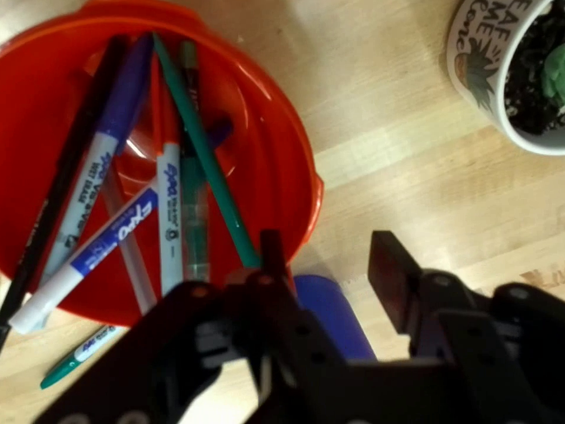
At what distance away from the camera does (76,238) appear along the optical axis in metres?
0.182

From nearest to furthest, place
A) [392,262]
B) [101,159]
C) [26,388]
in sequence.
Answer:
[392,262], [101,159], [26,388]

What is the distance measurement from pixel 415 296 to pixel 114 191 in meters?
0.143

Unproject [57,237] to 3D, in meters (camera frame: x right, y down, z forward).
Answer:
(-0.097, 0.011, 0.179)

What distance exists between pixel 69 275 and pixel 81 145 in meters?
0.056

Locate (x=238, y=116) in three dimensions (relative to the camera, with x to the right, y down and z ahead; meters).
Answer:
(-0.024, -0.051, 0.228)

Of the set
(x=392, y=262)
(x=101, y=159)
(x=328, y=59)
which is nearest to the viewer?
(x=392, y=262)

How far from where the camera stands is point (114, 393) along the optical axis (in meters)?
0.080

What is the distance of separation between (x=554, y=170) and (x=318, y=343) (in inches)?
9.84

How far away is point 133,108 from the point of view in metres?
0.187

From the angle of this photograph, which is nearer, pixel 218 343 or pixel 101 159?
pixel 218 343

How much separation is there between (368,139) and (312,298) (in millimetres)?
109

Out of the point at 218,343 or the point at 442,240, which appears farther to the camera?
the point at 442,240

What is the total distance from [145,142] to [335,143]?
106 mm

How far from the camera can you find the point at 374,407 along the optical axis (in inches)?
2.93

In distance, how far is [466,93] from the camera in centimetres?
21.6

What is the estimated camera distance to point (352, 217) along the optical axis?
0.926 feet

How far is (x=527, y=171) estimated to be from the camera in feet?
0.905

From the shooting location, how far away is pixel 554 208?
296 millimetres

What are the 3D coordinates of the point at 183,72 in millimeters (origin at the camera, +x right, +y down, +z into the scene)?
(-45, -63, 191)

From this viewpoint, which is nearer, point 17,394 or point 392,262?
point 392,262

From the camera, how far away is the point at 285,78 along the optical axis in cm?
22.4

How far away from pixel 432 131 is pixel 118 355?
0.216 meters
